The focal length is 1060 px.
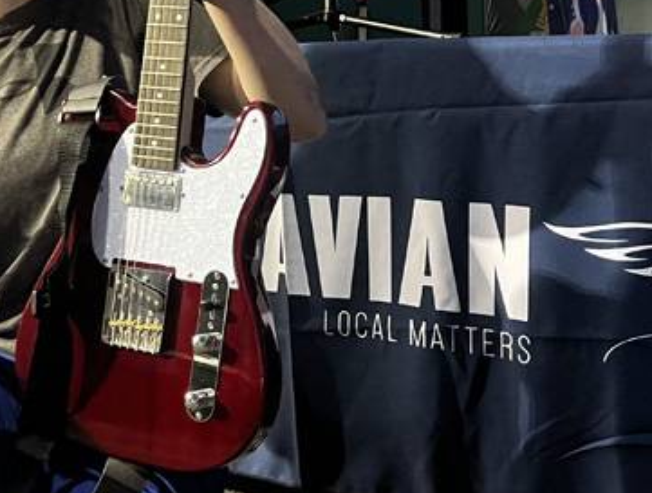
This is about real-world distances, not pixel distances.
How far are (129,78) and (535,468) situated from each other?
981mm

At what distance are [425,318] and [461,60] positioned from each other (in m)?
0.49

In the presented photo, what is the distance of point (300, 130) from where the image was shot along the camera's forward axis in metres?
1.56

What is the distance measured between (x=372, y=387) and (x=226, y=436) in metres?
0.75

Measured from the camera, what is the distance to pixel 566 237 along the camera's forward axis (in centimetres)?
181

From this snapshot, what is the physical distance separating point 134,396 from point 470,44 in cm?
88

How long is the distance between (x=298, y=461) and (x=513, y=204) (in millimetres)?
755

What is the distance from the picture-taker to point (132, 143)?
4.65ft

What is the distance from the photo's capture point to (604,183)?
176 centimetres

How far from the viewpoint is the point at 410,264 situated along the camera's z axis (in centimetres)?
200

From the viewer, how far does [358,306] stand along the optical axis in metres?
2.08

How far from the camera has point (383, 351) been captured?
2.06 meters

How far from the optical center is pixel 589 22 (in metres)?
12.5

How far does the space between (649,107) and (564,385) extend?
498 millimetres

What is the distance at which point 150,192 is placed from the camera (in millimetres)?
1395

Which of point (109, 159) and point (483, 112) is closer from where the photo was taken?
point (109, 159)

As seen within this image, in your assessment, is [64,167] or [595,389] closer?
[64,167]

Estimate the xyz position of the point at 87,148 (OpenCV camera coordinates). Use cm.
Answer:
(-33, -13, 144)

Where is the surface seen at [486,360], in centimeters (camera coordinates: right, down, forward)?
(29, 20, 194)

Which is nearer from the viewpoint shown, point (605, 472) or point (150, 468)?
point (150, 468)

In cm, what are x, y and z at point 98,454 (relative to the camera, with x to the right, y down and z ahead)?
(-32, 29, 151)
